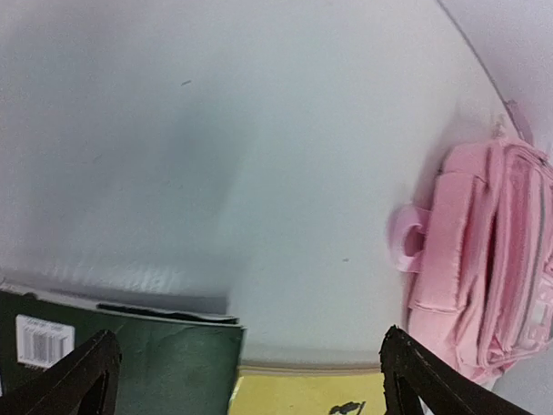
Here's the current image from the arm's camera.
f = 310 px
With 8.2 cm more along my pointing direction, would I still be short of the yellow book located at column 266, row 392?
No.
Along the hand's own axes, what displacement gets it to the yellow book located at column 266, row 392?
0.9 cm to the right, 14.6 cm down and 5.9 cm forward.
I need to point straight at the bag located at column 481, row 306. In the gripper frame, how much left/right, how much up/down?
22.4 cm to the right and 11.6 cm down.
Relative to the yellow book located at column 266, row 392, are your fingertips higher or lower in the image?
Higher.
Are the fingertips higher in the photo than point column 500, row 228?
No.
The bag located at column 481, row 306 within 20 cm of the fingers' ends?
No.
